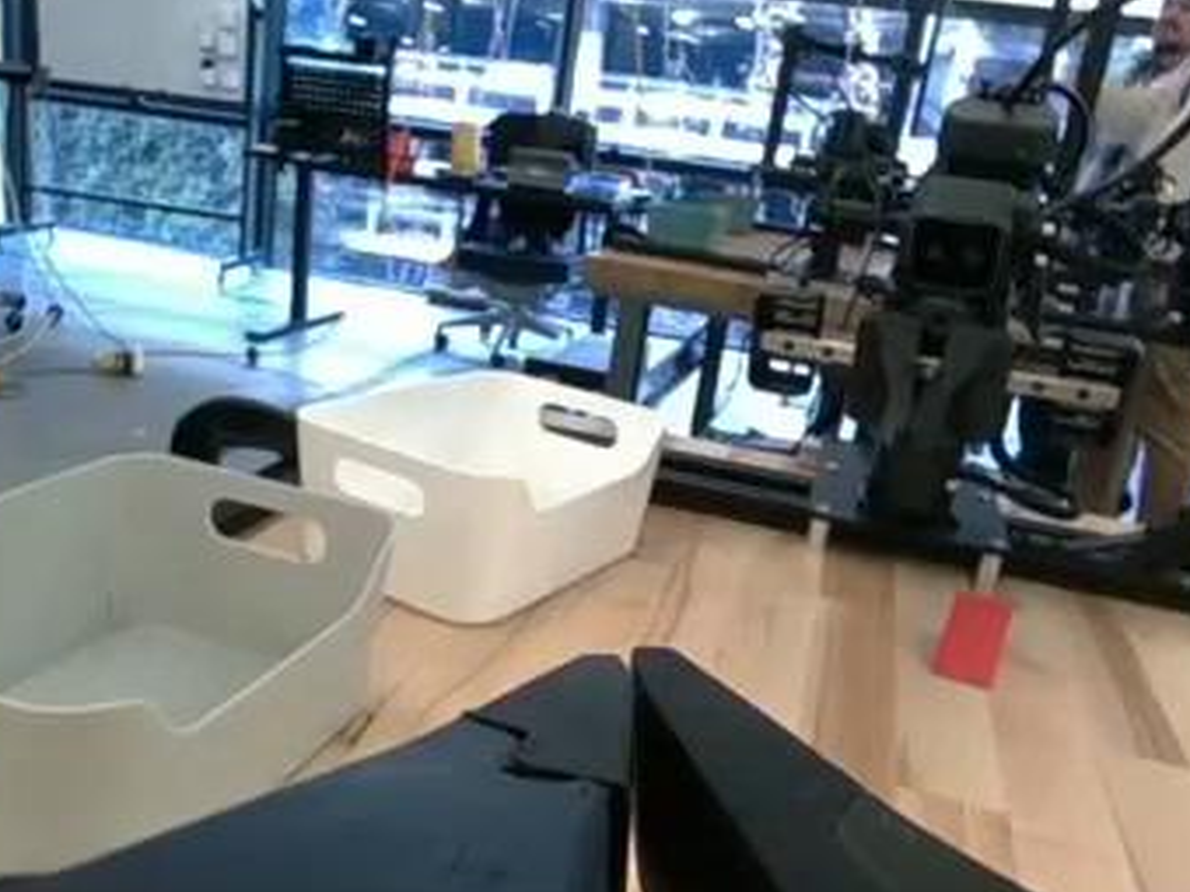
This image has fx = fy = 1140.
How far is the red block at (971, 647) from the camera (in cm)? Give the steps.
Physical size ≈ 4.5 cm
Edge pixels: (961, 679), (988, 596)
Size in the image = √((988 − 961)² + (679 − 596)²) = 87 px
Depth = focal length × physical size / size in the image = 1140 × 4.5 / 87 = 59.0 cm
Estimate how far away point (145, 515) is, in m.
0.497
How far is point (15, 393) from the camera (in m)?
3.489
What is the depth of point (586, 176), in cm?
386.0
